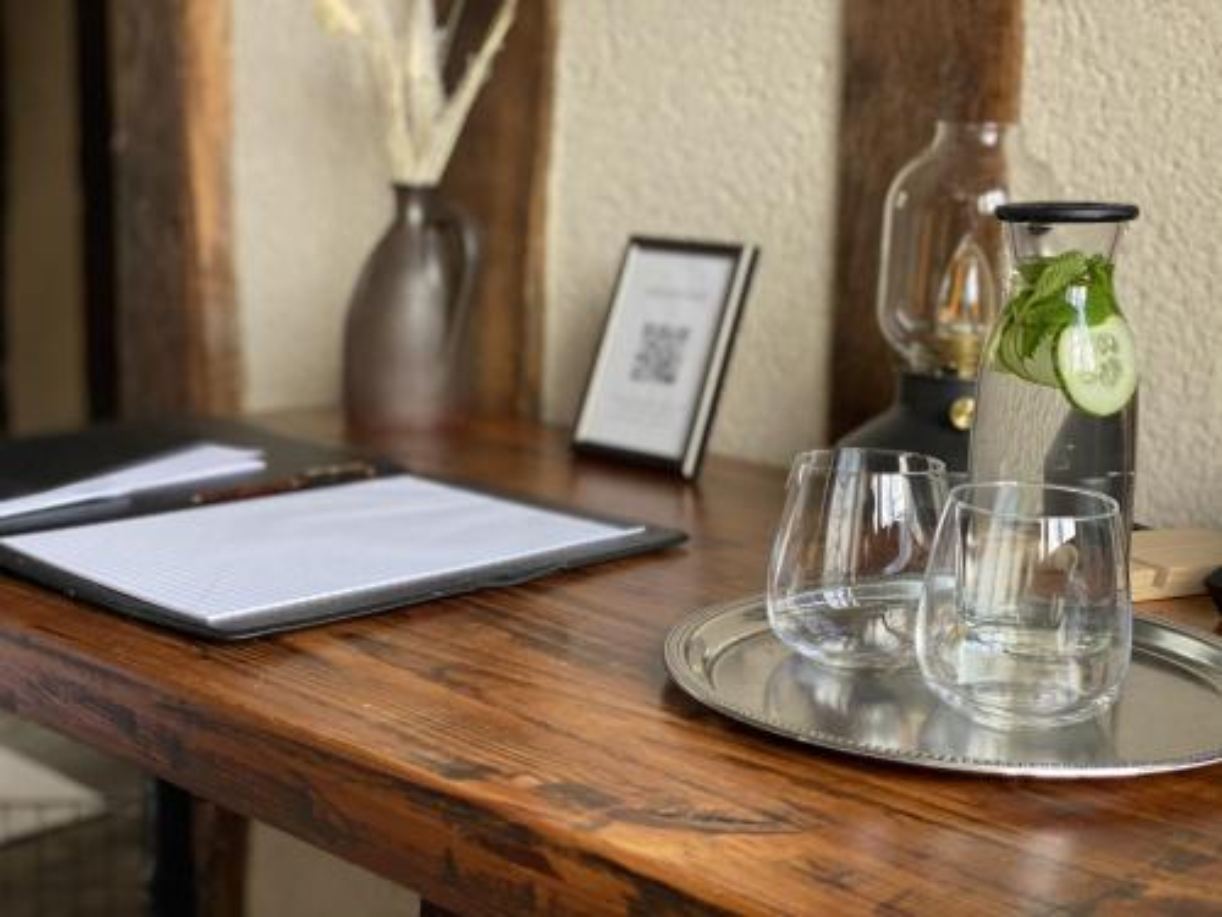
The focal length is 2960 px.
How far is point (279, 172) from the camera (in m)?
2.626
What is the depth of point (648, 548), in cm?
190.2
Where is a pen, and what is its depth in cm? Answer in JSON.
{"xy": [292, 482], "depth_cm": 204.3}
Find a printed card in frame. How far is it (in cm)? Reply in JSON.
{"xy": [665, 350], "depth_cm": 219.6}
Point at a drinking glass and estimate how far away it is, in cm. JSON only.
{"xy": [1027, 605], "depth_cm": 150.1}
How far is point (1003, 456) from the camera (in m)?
1.695
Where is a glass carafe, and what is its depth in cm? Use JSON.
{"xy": [1059, 358], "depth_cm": 164.9}
